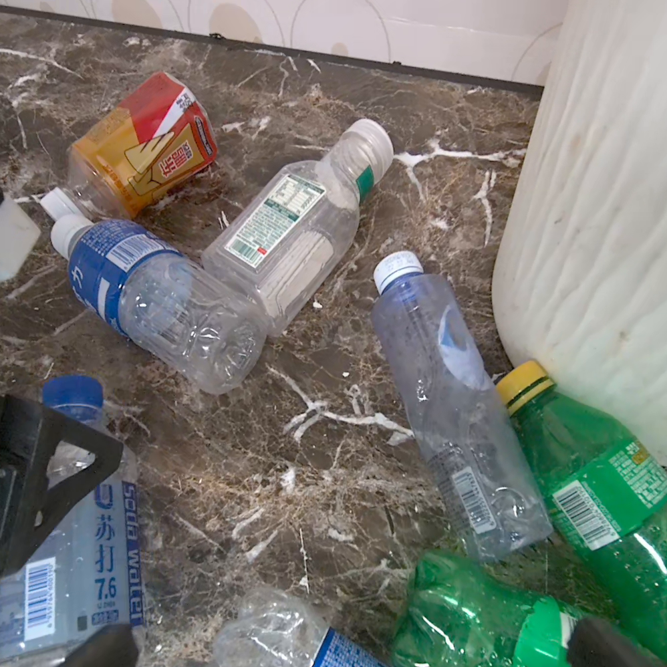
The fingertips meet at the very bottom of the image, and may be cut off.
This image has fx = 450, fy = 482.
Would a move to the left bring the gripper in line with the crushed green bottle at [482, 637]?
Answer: no
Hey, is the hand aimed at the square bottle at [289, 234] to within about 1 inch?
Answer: no
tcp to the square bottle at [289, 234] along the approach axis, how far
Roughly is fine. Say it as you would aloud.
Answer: nine inches
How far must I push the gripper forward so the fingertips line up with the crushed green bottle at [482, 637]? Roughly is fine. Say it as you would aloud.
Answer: three inches
